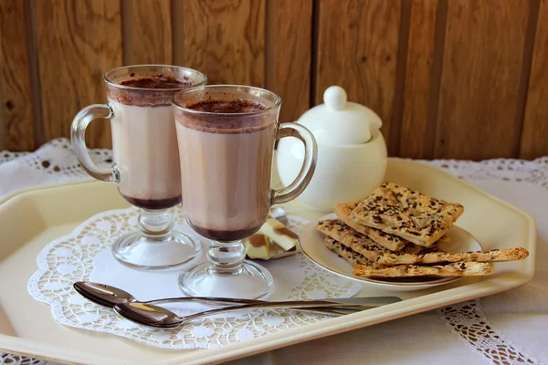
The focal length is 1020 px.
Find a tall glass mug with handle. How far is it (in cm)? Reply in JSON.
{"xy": [232, 180], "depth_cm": 68.8}
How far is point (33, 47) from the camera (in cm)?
98.8
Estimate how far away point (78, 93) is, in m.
1.002
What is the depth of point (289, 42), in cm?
98.6
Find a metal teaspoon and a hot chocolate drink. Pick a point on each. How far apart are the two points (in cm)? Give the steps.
Metal teaspoon: at (125, 297), depth: about 69.6 cm
Hot chocolate drink: at (143, 158), depth: about 74.3 cm
Difference in the image plane: about 9.7 cm
Depth difference = 74.3 - 69.6 = 4.7 cm
Straight-line distance = sqrt(difference in the image plane^2 + depth difference^2) = sqrt(9.7^2 + 4.7^2) = 10.8 cm
